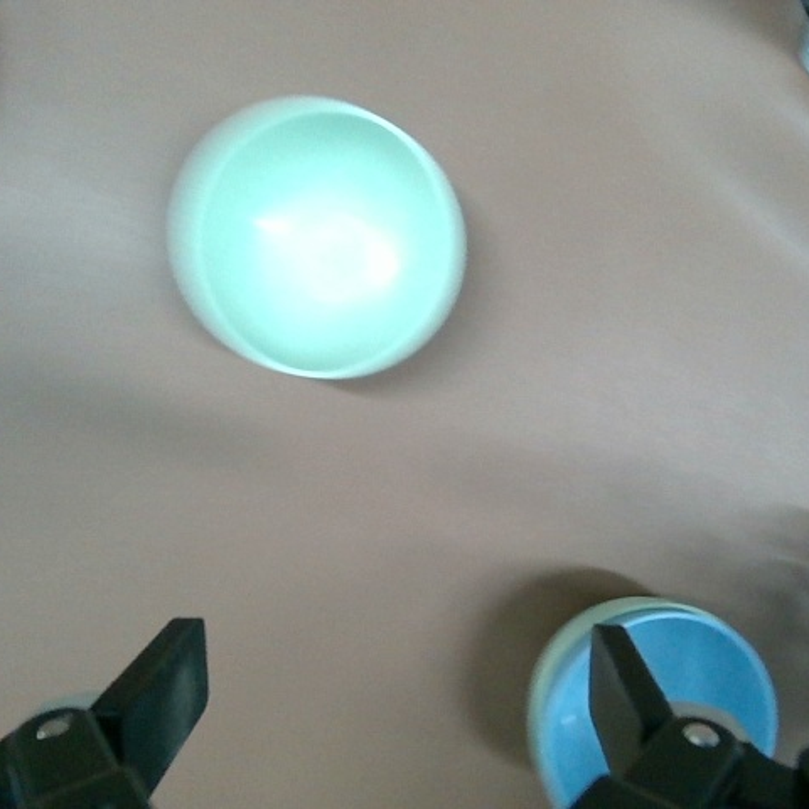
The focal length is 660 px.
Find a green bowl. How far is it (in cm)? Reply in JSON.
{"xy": [317, 223], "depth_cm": 36.7}
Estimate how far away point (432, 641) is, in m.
0.40
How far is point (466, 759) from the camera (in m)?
0.41
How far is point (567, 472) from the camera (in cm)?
40.2
